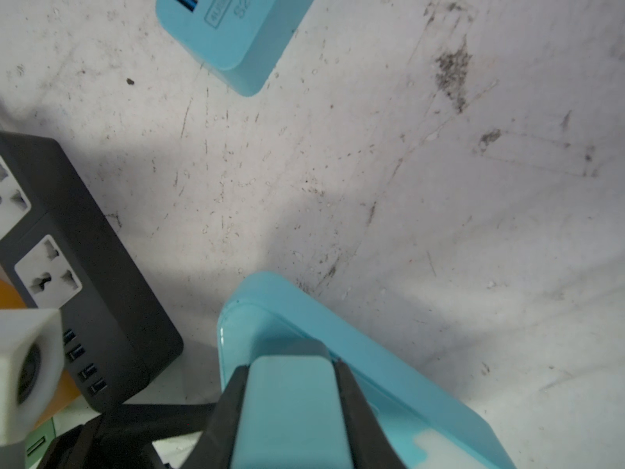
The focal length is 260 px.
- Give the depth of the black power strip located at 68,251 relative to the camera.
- Approx. 5.2 inches
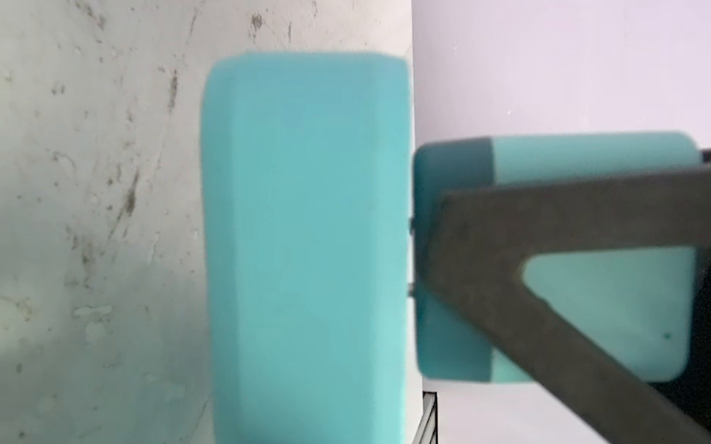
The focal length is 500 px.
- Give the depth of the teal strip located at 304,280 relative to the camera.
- Approx. 2.8 inches
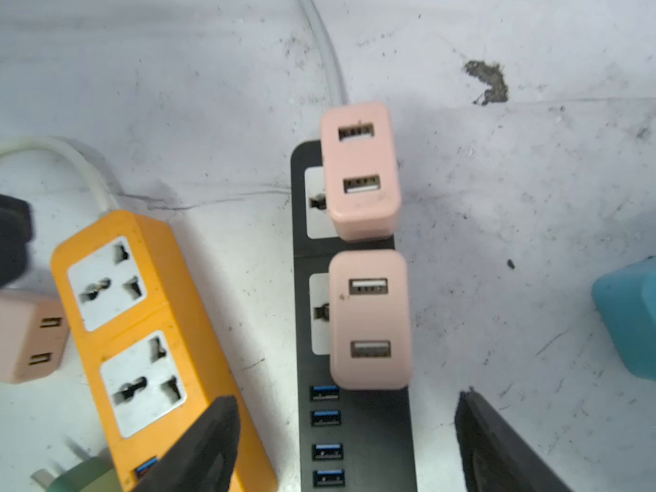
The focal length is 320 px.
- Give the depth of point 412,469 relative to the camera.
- Approx. 5.3 inches
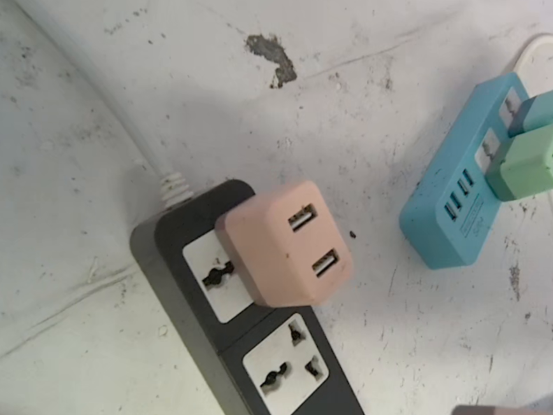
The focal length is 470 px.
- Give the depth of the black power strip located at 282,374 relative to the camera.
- Approx. 8.5 inches
